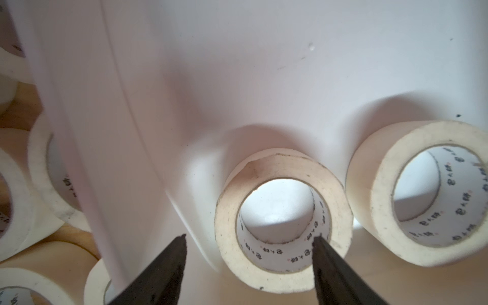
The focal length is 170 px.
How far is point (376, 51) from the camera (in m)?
0.155
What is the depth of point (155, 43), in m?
0.155
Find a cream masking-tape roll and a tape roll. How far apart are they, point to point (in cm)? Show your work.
Cream masking-tape roll: at (49, 269), depth ≈ 15.8 cm
Tape roll: at (443, 232), depth ≈ 15.3 cm
Gap in the image plane ≈ 36.0 cm
Depth gap = 15.8 − 15.3 = 0.5 cm
Straight-line distance = √(gap in the image plane² + depth gap²) = √(36.0² + 0.5²) = 36.0 cm
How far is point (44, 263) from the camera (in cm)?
15.9
